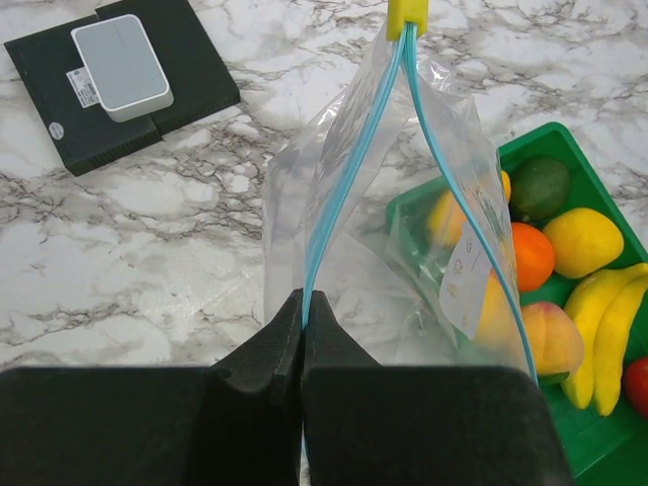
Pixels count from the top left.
(1) With x growing to the right, is centre_x minus the dark green fruit located at (541,181)'s x greater than zero?
Solution: no
(2) Panning which way, left or right, would carry the lemon located at (585,240) out of view before it ever reaches the centre?
Solution: left
